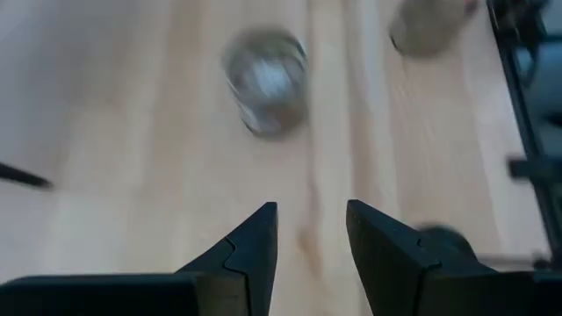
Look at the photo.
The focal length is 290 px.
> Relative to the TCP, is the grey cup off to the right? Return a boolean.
False
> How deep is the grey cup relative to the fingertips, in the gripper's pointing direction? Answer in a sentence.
For the fingertips to be even with the grey cup, the arm must advance 0.162 meters.
